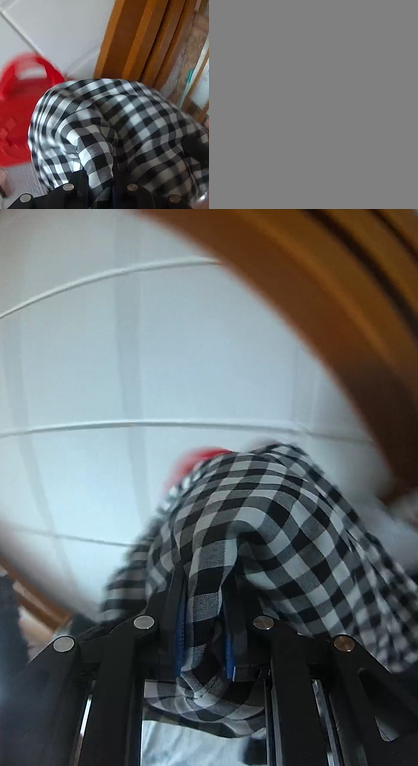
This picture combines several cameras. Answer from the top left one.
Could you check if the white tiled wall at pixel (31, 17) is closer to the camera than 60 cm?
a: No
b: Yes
b
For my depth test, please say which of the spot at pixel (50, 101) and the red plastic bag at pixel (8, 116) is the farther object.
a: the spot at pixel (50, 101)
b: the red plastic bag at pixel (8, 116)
b
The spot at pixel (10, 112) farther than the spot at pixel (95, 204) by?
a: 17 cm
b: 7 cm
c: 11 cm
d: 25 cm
a
